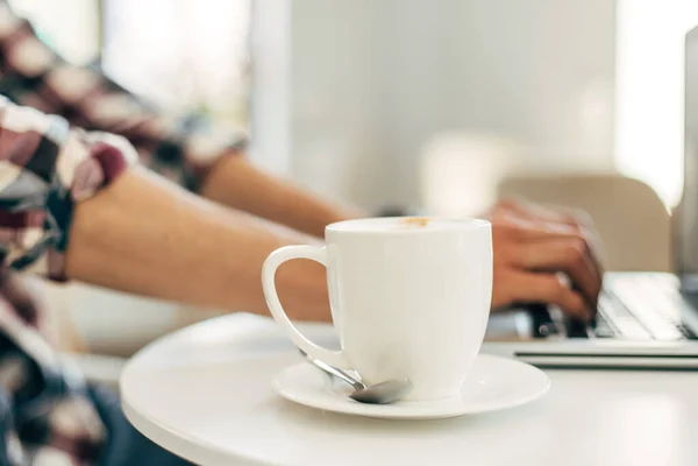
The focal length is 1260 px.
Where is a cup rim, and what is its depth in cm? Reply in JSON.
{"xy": [441, 220], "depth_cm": 69.9}
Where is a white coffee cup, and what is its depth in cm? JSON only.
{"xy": [399, 299], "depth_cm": 64.2}
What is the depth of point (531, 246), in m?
0.850
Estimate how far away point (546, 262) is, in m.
0.852
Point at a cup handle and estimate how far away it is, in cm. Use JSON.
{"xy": [279, 309], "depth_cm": 69.6}
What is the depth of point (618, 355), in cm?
77.1
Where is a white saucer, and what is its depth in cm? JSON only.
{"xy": [471, 399], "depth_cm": 65.9}
